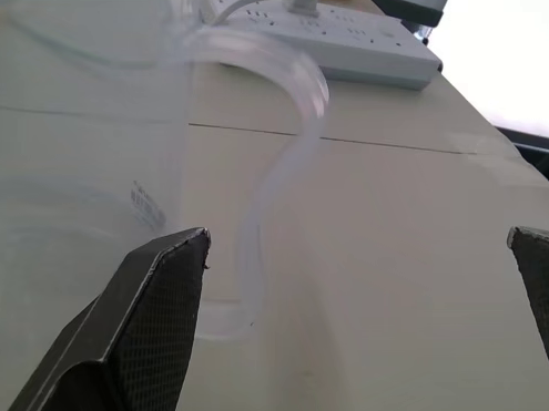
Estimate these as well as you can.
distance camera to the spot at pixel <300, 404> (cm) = 12.9
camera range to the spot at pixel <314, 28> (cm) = 32.5
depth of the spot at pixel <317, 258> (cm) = 17.7
